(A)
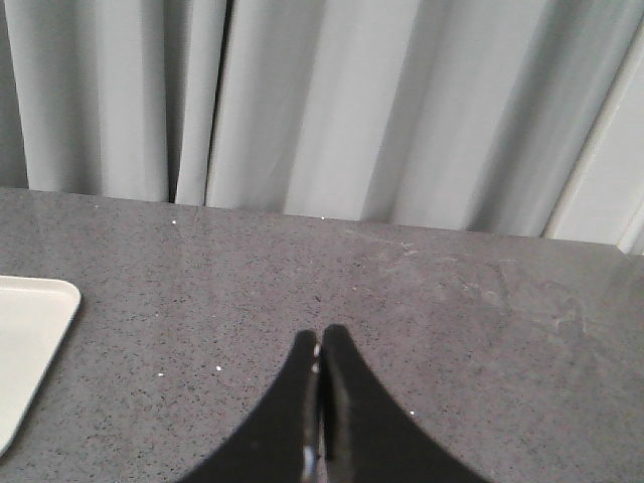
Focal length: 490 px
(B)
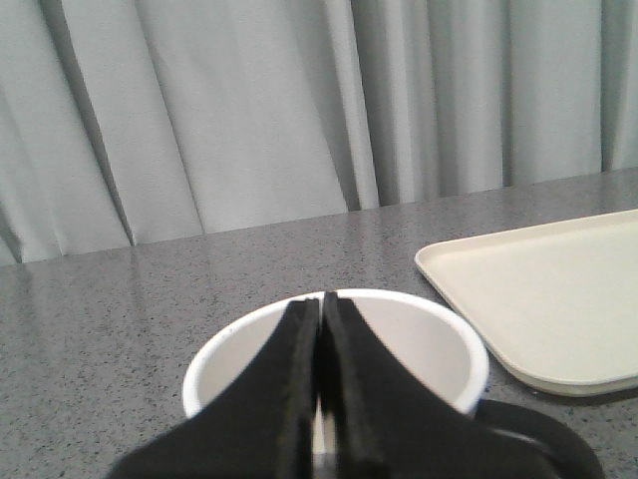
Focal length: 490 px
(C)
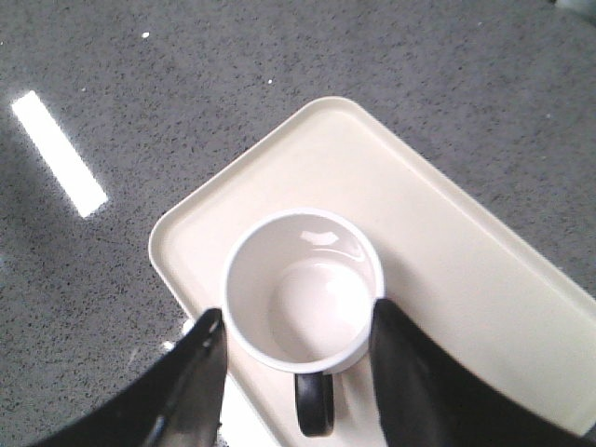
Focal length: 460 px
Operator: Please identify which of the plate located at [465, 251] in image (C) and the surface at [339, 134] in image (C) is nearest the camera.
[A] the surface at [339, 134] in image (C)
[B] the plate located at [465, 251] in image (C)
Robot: B
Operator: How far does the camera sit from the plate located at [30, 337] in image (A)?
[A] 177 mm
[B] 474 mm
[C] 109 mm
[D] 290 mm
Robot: B
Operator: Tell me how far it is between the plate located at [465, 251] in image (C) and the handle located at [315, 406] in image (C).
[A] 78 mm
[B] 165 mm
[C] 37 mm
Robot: B
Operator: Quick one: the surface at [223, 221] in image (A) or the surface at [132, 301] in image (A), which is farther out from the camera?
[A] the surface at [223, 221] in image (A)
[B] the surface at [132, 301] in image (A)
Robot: A
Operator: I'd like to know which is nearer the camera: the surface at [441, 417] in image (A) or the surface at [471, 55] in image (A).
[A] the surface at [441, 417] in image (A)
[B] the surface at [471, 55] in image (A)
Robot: A
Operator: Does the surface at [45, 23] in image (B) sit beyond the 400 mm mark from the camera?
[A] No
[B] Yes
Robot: B
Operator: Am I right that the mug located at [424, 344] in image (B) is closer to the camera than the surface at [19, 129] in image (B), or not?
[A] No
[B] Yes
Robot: B
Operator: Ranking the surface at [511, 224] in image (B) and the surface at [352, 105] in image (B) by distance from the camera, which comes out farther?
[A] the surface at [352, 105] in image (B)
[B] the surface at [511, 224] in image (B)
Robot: A
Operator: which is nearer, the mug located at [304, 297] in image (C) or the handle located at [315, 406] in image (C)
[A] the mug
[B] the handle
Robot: B
